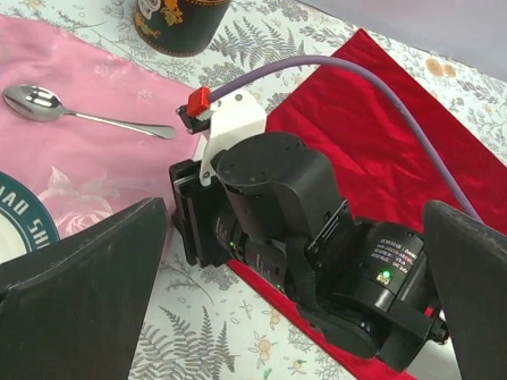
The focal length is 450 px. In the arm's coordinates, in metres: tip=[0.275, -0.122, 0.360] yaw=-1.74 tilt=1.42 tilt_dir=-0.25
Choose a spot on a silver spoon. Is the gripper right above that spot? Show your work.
Silver spoon: at (81, 114)
Where the gripper would land: (114, 333)
Offset right in the image ≈ -0.078 m
Offset up in the image ≈ 0.210 m
Image right, in the arm's axes = (cos(yaw), sin(yaw)) = (cos(-1.74), sin(-1.74)) = (-0.168, -0.986)
Image up, in the arm's axes = (-sin(yaw), cos(yaw)) = (0.986, -0.168)
Move = offset right × image right + offset up × image up = -0.078 × (-0.168, -0.986) + 0.210 × (0.986, -0.168) = (0.220, 0.042) m
Target = tip + move = (0.275, -0.122) + (0.220, 0.042) = (0.495, -0.080) m
Distance to move = √(0.220² + 0.042²) = 0.224 m
Lined up (within 0.02 m)? 0.224 ≥ 0.02, so no
